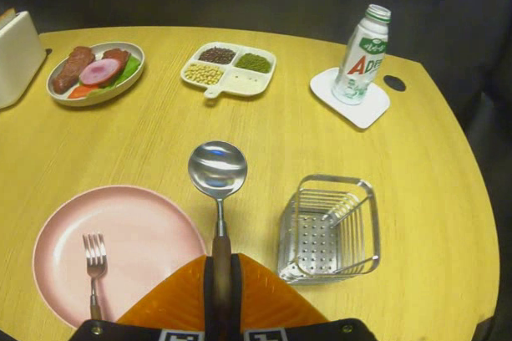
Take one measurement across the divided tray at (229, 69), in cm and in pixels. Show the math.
Actual size ≈ 18.1 cm
Edge pixels: (181, 70), (274, 70)
Apparent size = 274 - 181 = 93 px
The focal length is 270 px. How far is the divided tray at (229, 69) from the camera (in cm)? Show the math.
Distance from the camera = focal length · actual size / apparent size = 270 · 18.1 / 93 = 52.5 cm
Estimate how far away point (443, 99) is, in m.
0.498
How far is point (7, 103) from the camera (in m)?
0.426
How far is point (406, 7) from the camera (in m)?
0.480
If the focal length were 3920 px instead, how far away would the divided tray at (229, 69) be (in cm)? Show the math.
Distance from the camera = focal length · actual size / apparent size = 3920 · 18.1 / 93 = 762.9 cm
